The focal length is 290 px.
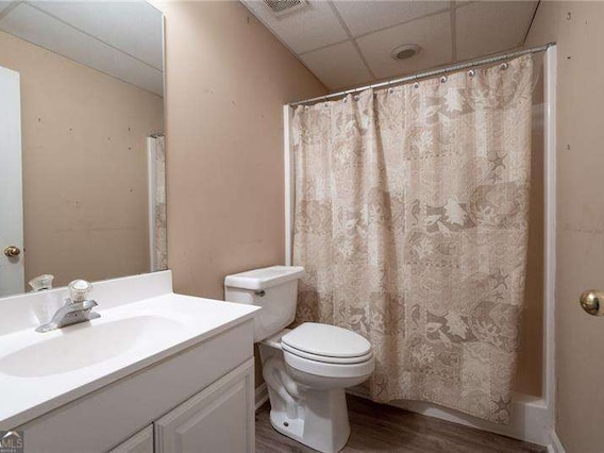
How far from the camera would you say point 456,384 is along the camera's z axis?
4.87 ft

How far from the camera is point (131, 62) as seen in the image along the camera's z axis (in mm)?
1085

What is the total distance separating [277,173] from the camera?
190 cm

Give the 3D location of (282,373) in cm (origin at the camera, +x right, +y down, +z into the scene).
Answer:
(-11, 79, 155)

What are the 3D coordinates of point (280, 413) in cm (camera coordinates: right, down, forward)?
(-12, 100, 155)

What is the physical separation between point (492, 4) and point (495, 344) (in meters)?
1.76

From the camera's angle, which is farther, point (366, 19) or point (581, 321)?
point (366, 19)

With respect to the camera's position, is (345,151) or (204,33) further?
(345,151)

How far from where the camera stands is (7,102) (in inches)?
30.5

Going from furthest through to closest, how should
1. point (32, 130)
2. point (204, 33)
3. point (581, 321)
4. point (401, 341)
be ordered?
point (401, 341) → point (204, 33) → point (581, 321) → point (32, 130)

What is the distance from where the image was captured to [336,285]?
1755mm

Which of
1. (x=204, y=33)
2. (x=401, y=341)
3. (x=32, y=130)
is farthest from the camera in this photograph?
(x=401, y=341)

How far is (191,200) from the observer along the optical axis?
129cm

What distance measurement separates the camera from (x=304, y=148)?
75.0 inches

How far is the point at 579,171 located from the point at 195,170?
1.53m

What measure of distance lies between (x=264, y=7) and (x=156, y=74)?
84 cm

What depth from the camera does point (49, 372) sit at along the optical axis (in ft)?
2.37

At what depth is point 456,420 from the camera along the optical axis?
1554 millimetres

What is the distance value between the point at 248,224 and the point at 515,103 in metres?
1.44

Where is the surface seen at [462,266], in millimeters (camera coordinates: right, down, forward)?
(797, 199, 1458)

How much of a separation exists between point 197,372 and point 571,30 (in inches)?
71.0

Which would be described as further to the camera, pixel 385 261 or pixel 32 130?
pixel 385 261

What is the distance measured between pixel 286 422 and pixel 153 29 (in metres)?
1.90
